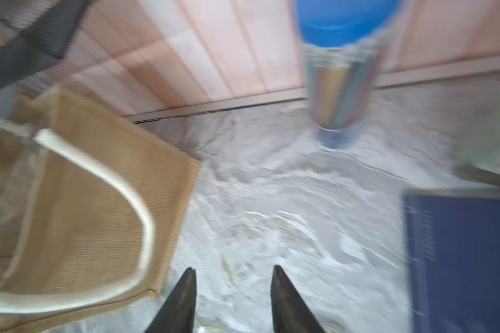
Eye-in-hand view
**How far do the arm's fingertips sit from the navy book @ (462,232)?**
About 262 mm.

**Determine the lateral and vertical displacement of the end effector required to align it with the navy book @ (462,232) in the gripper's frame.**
238 mm right / 58 mm down.

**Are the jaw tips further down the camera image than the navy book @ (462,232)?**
Yes.

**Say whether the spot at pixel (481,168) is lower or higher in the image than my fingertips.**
Higher.

